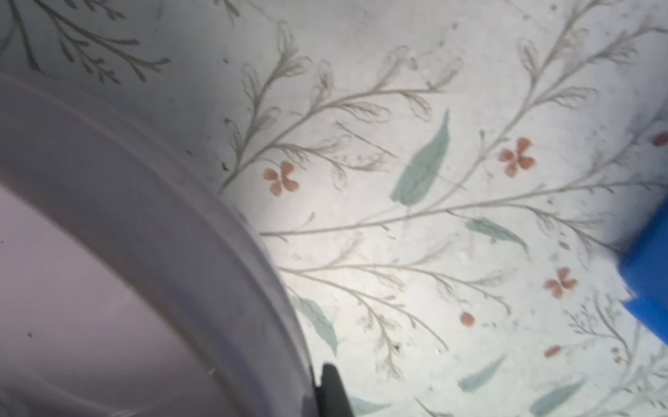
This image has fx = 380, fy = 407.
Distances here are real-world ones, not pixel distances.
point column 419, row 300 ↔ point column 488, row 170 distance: 57mm
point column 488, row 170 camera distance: 148mm
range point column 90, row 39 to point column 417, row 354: 169mm
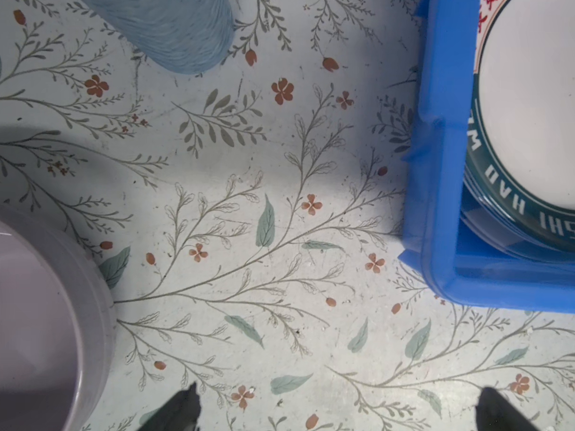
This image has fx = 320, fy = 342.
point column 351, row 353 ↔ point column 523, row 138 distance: 183mm
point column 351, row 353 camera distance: 232mm
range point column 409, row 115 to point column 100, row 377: 251mm
